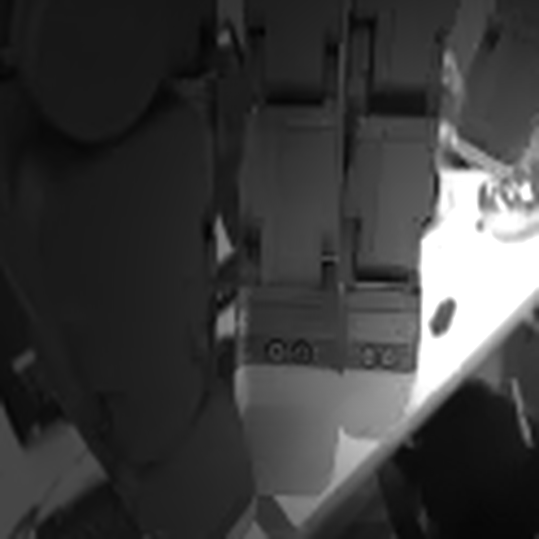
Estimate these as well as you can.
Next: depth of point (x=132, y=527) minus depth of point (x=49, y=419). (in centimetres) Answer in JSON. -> {"estimate_cm": -16}
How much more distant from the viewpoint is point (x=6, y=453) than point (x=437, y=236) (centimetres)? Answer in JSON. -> {"estimate_cm": 18}
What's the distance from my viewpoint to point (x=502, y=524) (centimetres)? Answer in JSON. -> {"estimate_cm": 96}
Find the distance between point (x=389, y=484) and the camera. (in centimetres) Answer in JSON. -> {"estimate_cm": 126}
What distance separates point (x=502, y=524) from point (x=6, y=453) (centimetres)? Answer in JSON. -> {"estimate_cm": 95}
